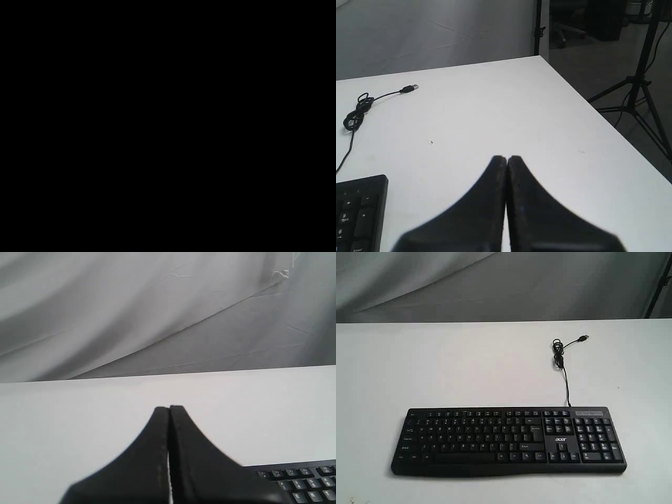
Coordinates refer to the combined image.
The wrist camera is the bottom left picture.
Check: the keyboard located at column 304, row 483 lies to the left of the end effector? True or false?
False.
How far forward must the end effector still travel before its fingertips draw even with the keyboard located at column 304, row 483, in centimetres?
6.8
